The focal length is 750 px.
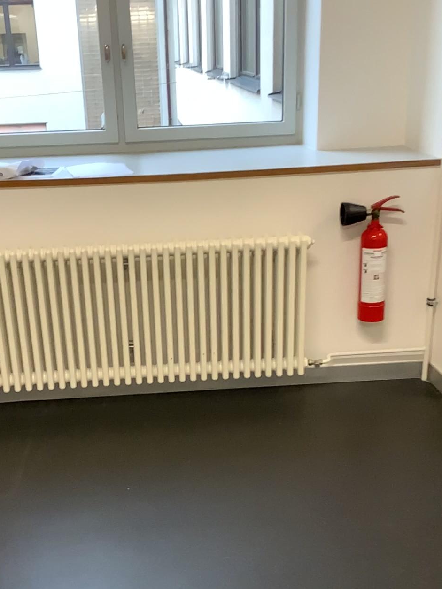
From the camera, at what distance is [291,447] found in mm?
2839

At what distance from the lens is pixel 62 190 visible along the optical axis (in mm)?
2978

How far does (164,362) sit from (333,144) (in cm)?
128

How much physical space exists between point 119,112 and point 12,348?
131cm

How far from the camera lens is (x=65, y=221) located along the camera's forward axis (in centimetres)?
302

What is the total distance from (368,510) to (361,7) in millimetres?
2170

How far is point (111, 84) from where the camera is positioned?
3594mm

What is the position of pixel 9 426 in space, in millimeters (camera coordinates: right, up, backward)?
(-868, -540, -3005)

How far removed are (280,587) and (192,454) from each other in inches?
31.2

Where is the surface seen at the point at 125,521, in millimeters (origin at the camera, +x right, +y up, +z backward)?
(-310, -739, -2391)

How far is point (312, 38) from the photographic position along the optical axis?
3353 millimetres

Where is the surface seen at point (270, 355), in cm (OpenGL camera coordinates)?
(21, -27, -323)

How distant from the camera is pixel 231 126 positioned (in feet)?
12.1

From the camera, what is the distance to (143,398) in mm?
3228

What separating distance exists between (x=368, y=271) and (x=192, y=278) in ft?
2.51

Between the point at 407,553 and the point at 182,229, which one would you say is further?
the point at 182,229

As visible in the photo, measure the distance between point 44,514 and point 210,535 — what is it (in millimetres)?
561

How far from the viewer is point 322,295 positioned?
3.25m

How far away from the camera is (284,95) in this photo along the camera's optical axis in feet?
11.6
